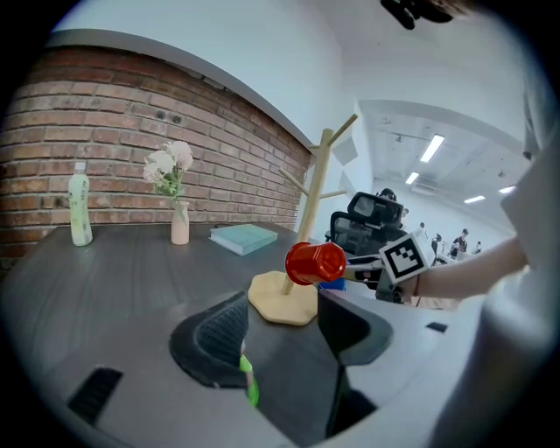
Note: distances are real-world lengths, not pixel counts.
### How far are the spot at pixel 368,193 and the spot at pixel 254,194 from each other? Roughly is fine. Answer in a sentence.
As the crow flies, the spot at pixel 368,193 to the spot at pixel 254,194 is 69 cm.

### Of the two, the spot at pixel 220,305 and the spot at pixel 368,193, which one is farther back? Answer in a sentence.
As for the spot at pixel 220,305 and the spot at pixel 368,193, the farther away is the spot at pixel 368,193.

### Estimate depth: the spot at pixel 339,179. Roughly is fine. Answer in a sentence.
From the viewpoint of this photo, the spot at pixel 339,179 is 135 cm away.

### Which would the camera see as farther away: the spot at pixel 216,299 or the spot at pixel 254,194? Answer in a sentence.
Seen from the camera, of the spot at pixel 216,299 and the spot at pixel 254,194 the further one is the spot at pixel 254,194.

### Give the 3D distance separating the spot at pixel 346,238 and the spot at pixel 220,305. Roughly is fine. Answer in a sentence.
The distance from the spot at pixel 346,238 to the spot at pixel 220,305 is 93 cm.

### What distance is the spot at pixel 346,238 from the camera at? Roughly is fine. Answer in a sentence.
Seen from the camera, the spot at pixel 346,238 lies at a depth of 86 cm.

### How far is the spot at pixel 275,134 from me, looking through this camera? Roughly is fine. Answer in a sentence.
The distance between the camera and the spot at pixel 275,134 comes out to 78 cm.

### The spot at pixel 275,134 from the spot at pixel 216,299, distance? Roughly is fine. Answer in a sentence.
The vector from the spot at pixel 275,134 to the spot at pixel 216,299 has a length of 96 cm.

